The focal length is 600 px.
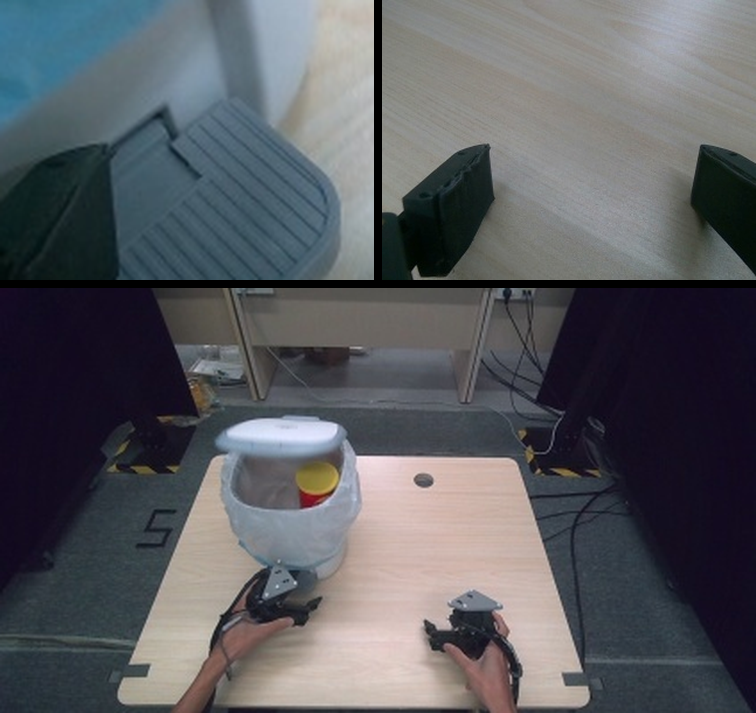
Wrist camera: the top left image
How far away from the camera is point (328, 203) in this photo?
92mm

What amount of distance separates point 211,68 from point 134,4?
44mm

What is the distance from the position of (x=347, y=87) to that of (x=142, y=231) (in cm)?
7.6

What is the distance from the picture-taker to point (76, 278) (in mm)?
79

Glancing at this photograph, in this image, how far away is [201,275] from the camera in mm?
91

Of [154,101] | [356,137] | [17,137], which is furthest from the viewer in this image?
[356,137]

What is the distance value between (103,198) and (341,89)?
0.081 meters

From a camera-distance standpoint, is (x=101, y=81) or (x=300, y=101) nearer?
(x=101, y=81)

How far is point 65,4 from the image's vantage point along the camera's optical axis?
0.213ft

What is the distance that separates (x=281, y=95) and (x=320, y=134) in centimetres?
1.7

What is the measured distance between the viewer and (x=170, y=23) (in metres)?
0.103

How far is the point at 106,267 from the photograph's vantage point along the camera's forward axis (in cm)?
9.0

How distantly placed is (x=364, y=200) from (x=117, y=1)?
0.083 m

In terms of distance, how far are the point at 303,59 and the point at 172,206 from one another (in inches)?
2.13

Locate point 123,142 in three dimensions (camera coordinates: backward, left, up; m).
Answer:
(-0.102, 0.010, 0.000)

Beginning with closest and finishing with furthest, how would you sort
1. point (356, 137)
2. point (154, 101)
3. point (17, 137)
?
point (17, 137), point (154, 101), point (356, 137)

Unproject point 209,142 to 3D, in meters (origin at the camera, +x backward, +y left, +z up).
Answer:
(-0.102, -0.004, 0.000)

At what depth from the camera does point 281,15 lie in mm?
116

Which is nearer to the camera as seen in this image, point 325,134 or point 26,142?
point 26,142

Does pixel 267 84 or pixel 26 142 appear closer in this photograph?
pixel 26 142

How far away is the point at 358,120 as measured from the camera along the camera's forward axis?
5.62 inches

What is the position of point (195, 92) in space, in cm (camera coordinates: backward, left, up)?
(-10.5, -0.2, 0.8)

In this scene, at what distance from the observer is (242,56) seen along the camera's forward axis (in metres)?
0.117
